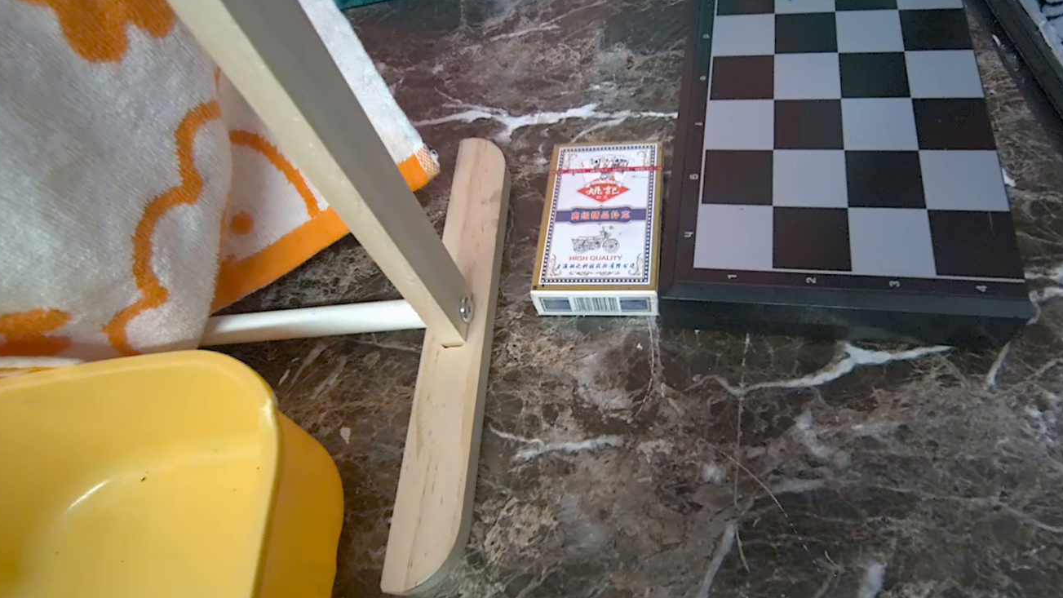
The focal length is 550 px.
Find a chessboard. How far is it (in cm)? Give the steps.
Position in the image: (850, 82)
Opposite edges: (680, 121), (989, 121)
Size in pixels = 989 − 680 = 309 px
Physical size ≈ 13.9 cm
Depth = focal length × physical size / size in pixels = 550 × 13.9 / 309 = 24.7 cm
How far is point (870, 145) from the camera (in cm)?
25.2
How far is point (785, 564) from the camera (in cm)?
20.7
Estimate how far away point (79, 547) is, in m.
0.239
